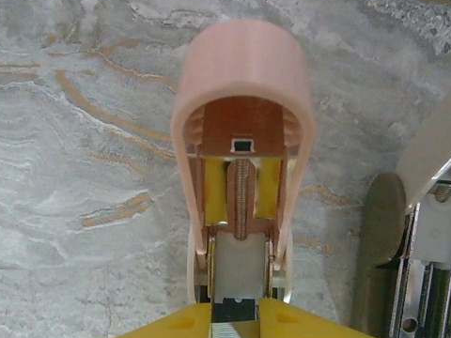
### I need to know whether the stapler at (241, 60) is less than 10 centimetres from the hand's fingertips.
yes

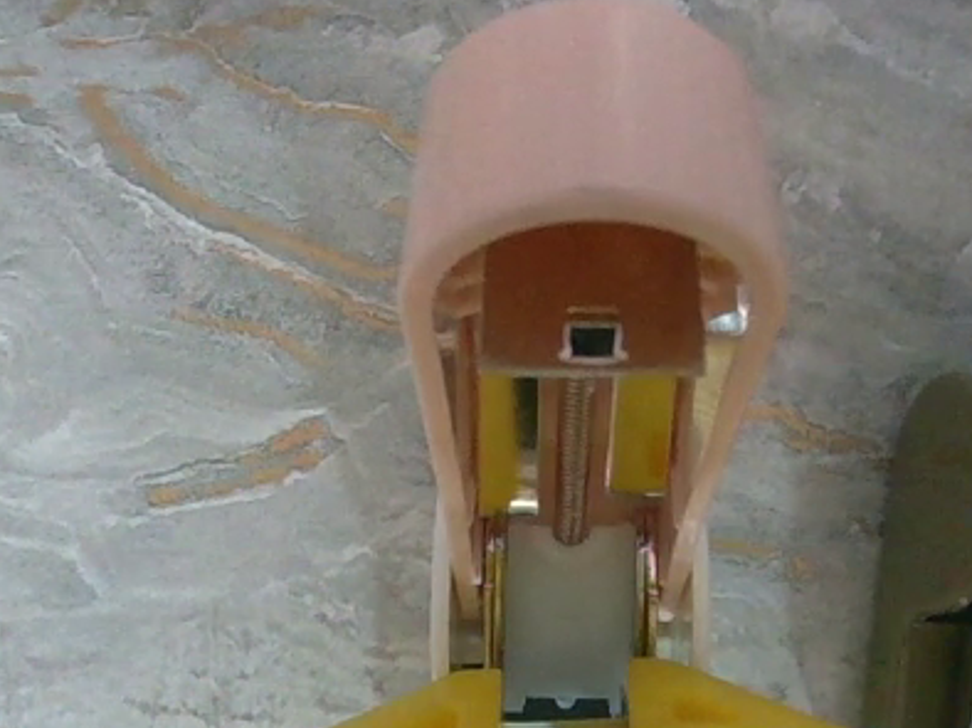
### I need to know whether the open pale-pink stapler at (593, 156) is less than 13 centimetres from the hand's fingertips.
yes

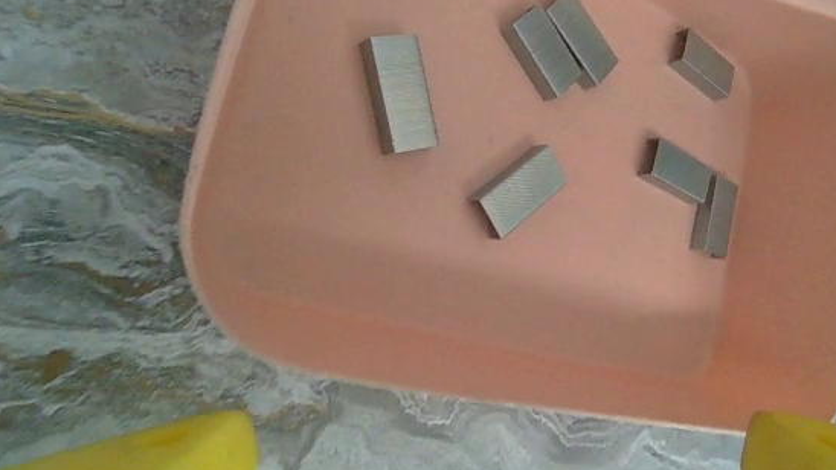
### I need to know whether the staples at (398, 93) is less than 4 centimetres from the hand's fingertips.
no

